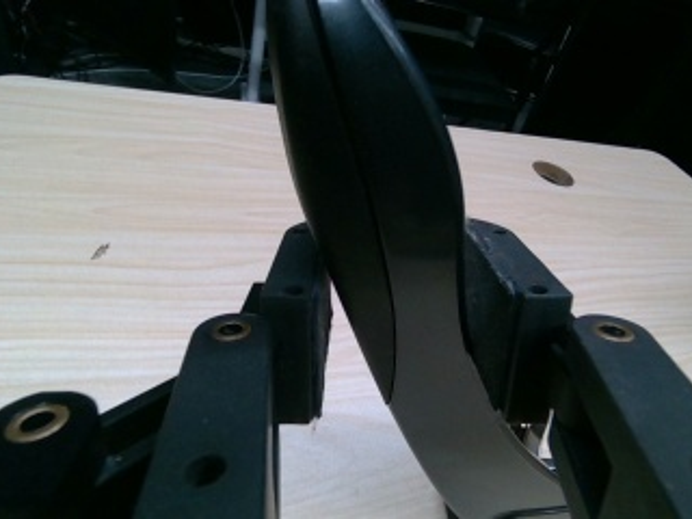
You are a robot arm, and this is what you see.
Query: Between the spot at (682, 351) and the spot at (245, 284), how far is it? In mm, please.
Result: Approximately 335 millimetres
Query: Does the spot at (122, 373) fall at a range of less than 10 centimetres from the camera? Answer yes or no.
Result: No
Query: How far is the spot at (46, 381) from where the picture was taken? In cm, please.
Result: Approximately 23.1 centimetres
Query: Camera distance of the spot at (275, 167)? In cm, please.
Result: Approximately 40.4 centimetres
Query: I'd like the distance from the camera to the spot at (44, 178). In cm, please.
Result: Approximately 33.1 centimetres
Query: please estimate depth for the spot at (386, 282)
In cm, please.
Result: Approximately 8.2 centimetres
